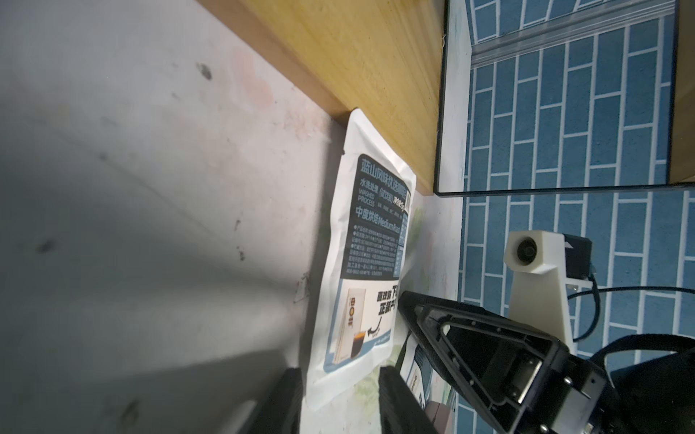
Question: Is the grey-blue pouch @ (371, 245) more than 10 centimetres from the gripper's fingertips in a straight line?
1: Yes
2: No
Answer: 2: No

Question: Should the gripper translate right or left in the image frame to decrease separation from the lowest board @ (375, 56)?
1: left
2: right
Answer: 2: right

Question: gripper goes 3.3 centimetres forward, fingertips past the lowest board @ (375, 56)?
1: No
2: Yes
Answer: 1: No

Question: The lowest board @ (375, 56) is the goal: which vertical direction on screen gets the grey-blue pouch @ (371, 245) there?
1: down
2: up
Answer: 2: up

